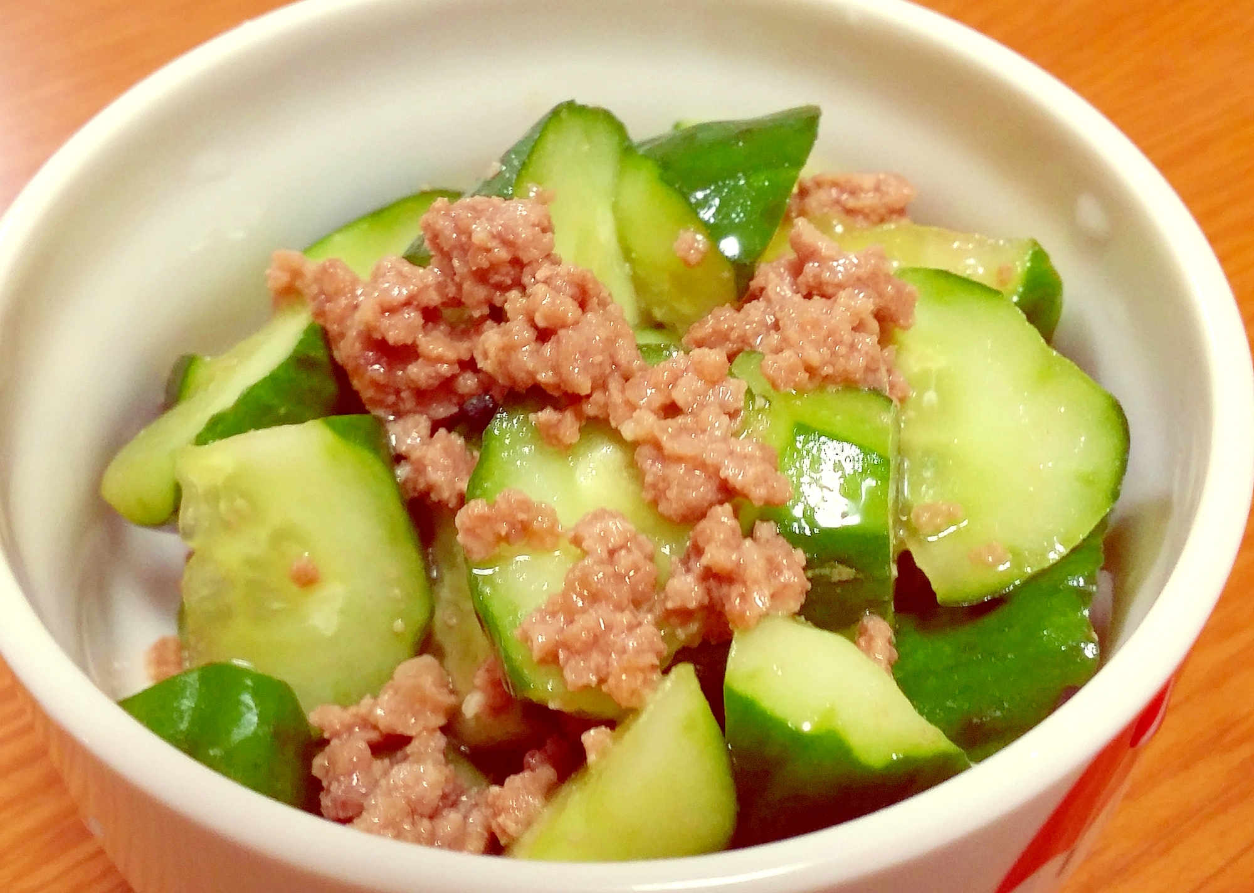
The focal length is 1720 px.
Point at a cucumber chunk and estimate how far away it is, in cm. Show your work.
Position in the image: (998, 440)
Edge pixels: (965, 280), (1021, 581)
Apparent size = sqrt((1021 - 965)^2 + (581 - 280)^2) = 306 px
Real size: about 3.2 cm
Depth = focal length * real size / apparent size = 1720 * 3.2 / 306 = 18.0 cm
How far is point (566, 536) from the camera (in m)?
0.17
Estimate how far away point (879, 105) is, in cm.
21.1
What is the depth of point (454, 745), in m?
0.17
